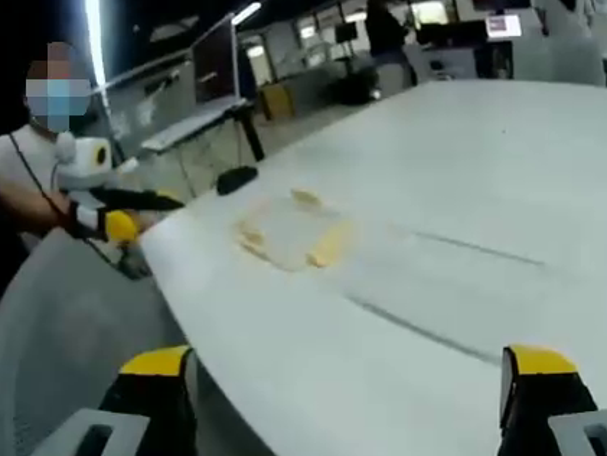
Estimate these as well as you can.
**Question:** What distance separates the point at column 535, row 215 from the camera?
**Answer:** Maybe 259 mm.

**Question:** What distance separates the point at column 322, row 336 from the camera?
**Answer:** Maybe 242 mm.

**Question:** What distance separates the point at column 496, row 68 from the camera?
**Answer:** Maybe 3004 mm.

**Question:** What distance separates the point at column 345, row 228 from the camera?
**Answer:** Maybe 367 mm.

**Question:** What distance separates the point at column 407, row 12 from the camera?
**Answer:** Maybe 3855 mm.

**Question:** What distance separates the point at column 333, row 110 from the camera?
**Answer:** Maybe 4395 mm.

